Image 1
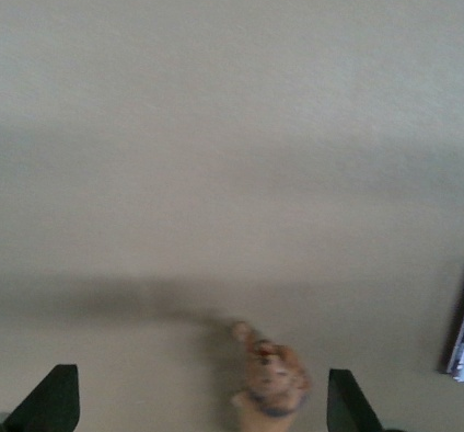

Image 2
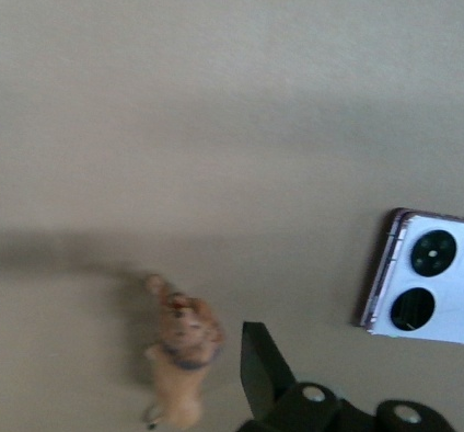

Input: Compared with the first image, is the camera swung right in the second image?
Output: yes
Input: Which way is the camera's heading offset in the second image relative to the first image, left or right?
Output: right
